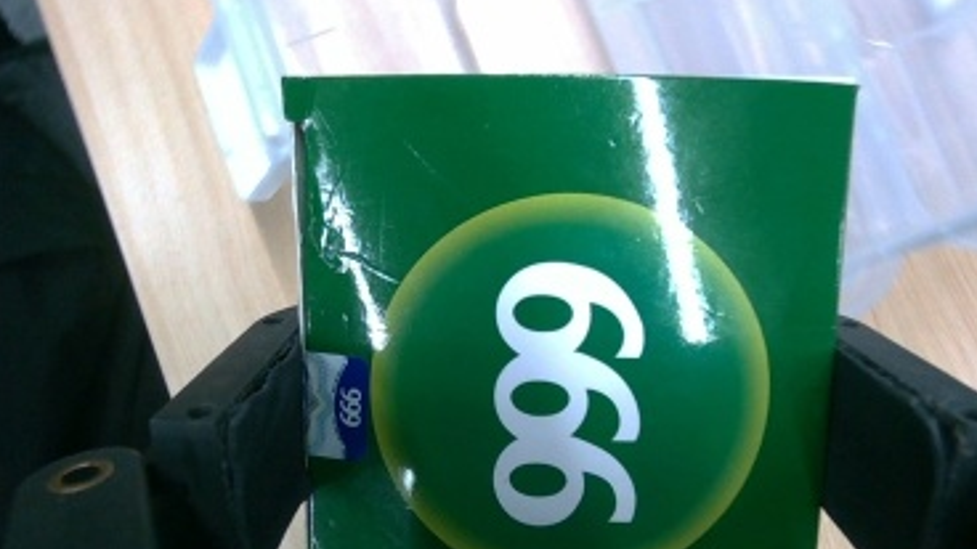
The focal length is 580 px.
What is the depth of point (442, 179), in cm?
7.7
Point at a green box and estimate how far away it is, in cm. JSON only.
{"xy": [572, 229], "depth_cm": 7.7}
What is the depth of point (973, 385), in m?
0.295
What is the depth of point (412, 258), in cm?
7.8
